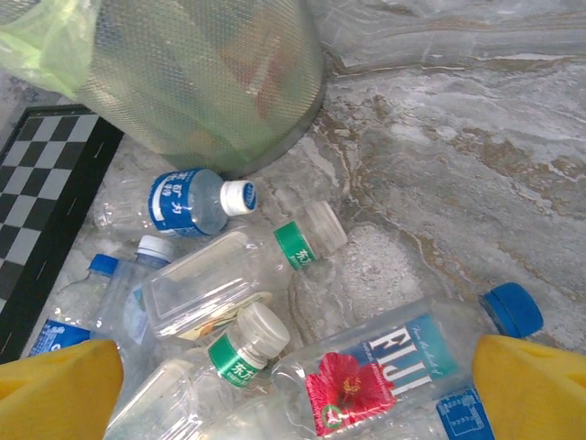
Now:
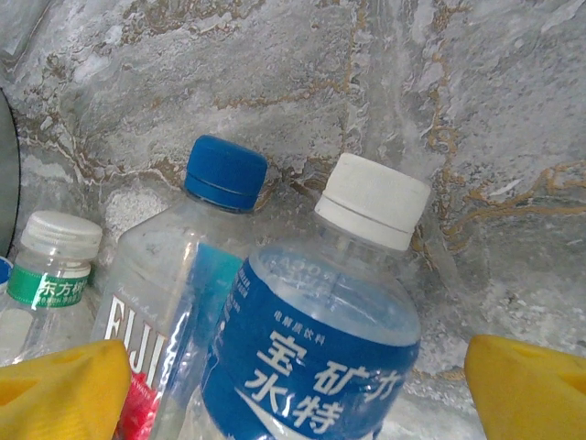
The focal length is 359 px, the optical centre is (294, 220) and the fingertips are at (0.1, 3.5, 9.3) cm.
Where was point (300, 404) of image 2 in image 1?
out of view
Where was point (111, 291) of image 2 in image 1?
[402, 323]
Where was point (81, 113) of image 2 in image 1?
[379, 152]
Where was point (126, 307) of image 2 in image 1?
[410, 341]
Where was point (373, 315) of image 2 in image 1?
out of view
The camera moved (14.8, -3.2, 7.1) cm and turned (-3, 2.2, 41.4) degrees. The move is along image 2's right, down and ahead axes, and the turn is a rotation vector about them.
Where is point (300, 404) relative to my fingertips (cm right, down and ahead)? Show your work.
Match in image 1: out of view, so can't triangulate
Depth by eye ≈ 9.0 cm
Right of the camera = (x − centre x) × depth / focal length = (300 − 294) × 9.0 / 359 = 0.2 cm
Down from the camera = (y − centre y) × depth / focal length = (404 − 220) × 9.0 / 359 = 4.6 cm
From the fingertips = (right, down, depth) − fingertips = (0.2, 4.6, 9.0) − (0.1, 3.5, 9.3) = (0.1, 1.1, -0.3) cm
If I closed now, would that point be between the fingertips? yes
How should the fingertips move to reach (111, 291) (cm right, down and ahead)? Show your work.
Match in image 1: (402, 323)
Lens distortion: small
Corrected for the turn = (402, 323) rotated by (3, -2.2, -41.4) degrees = (421, 213)
Shift in x = 421 − 111 = 310 px
Pixels from centre = 421 − 294 = 127 px
Depth = (focal length × move right − pixels from centre × move ahead) / shift = (359 × 14.8 − 127 × 7.1) / 310 = (5313.2 − 901.7) / 310 = 4411.5 / 310 = 14.2 cm
Right of the camera = (x − centre x) × depth / focal length = (111 − 294) × 14.2 / 359 = -7.2 cm
Down from the camera = (y − centre y) × depth / focal length = (291 − 220) × 14.2 / 359 = 2.8 cm
From the fingertips = (right, down, depth) − fingertips = (-7.2, 2.8, 14.2) − (0.1, 3.5, 9.3) = (-7.3, -0.7, 4.9) cm
If I closed now, would that point be between the fingertips? no
